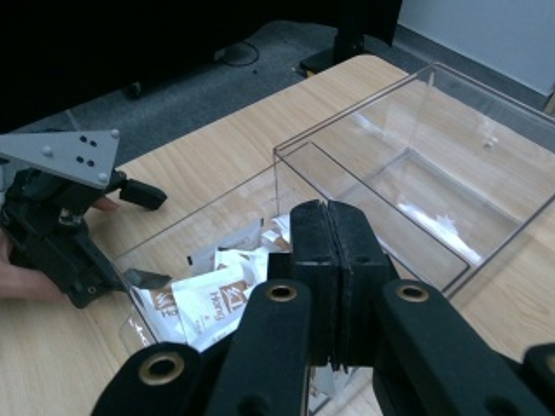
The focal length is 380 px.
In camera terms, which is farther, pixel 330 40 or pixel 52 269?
pixel 330 40

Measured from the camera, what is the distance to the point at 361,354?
0.080m

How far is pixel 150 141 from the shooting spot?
1.341 meters

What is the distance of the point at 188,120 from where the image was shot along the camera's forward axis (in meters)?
1.407

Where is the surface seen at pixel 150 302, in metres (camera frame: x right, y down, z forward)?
(-0.084, 0.063, 0.253)

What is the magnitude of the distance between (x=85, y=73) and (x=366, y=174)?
1250 millimetres

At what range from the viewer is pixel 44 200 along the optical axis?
0.259 m

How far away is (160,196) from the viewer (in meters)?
0.371

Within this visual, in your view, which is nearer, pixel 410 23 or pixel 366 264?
pixel 366 264

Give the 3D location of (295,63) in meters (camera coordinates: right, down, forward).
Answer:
(0.080, -0.624, 1.618)

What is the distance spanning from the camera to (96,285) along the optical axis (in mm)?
269

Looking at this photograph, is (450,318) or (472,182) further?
(472,182)

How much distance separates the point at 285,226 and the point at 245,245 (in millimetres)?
35

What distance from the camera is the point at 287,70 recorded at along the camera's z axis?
5.215 ft

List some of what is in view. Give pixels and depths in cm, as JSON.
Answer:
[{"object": "sachets", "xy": [210, 300], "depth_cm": 25.0}, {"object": "box", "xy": [446, 73], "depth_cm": 33.7}]

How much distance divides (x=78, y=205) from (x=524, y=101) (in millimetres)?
1536

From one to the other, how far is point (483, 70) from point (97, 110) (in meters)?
1.515

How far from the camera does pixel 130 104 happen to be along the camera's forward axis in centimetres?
147.6
